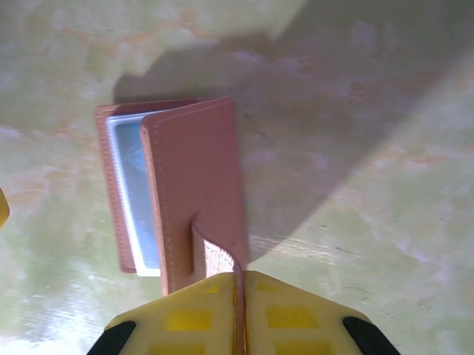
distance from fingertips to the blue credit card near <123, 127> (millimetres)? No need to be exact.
about 103 mm
